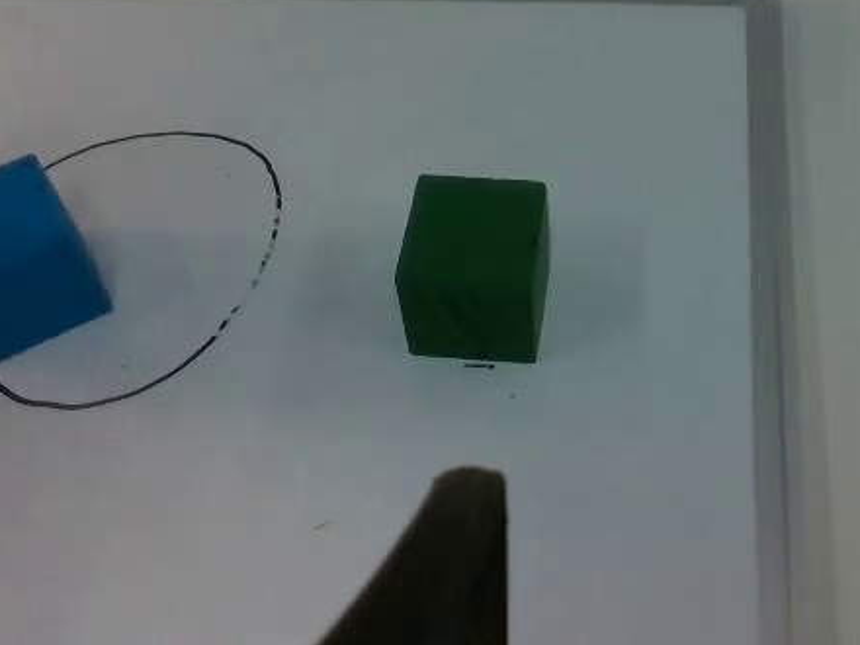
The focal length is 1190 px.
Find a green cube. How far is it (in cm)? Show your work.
Pixel: (473, 268)
Edge pixels: (466, 361), (478, 176)
Apparent size = √((478 − 466)² + (361 − 176)²) = 185 px
Actual size ≈ 7.0 cm
Distance from the camera = focal length × actual size ÷ apparent size = 1190 × 7.0 ÷ 185 = 45.0 cm
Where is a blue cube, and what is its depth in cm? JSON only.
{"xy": [16, 258], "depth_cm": 43.0}
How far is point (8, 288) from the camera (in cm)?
43.6
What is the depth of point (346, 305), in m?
0.468
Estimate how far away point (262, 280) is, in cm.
47.9
